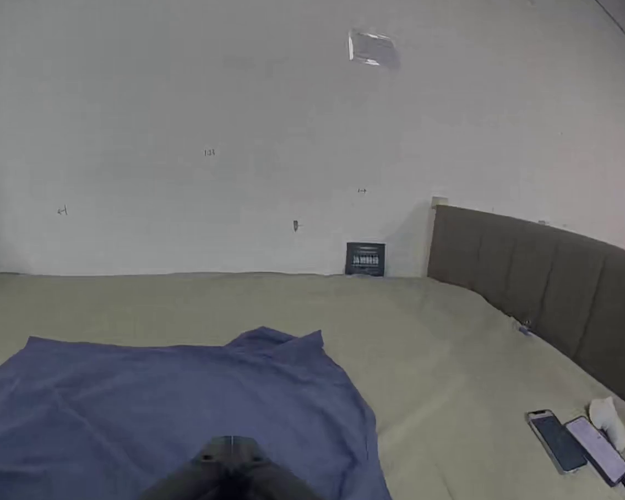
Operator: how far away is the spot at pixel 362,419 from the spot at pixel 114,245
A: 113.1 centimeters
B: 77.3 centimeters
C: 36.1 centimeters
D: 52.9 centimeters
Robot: A
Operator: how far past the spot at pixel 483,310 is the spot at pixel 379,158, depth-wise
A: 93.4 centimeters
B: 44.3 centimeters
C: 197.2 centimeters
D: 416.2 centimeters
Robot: B
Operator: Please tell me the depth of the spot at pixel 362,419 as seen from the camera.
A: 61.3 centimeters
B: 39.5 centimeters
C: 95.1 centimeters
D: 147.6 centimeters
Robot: B
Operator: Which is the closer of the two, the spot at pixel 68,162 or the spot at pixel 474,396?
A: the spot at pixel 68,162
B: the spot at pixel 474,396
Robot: B
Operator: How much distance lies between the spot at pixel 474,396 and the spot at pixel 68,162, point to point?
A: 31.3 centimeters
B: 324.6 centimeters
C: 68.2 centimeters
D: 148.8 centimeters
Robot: D
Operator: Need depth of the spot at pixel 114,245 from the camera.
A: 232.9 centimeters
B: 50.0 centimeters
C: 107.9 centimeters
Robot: C
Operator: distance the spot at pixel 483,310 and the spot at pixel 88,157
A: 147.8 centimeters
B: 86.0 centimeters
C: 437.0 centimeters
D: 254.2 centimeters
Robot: A
